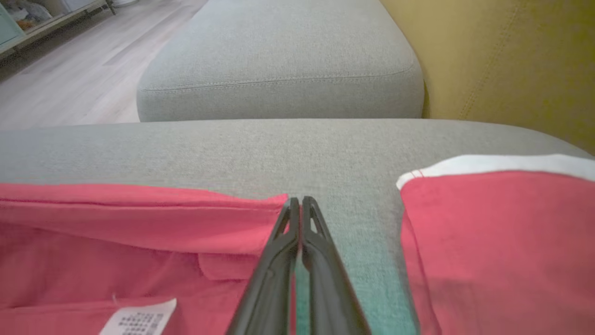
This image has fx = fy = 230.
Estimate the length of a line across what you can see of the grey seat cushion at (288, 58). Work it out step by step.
Actual size ≈ 49.4 cm
Edge pixels: (152, 61), (415, 57)
Size in the image = √((415 - 152)² + (61 - 57)²) = 263 px
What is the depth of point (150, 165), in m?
0.21
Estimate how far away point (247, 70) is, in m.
0.39
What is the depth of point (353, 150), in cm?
20.9
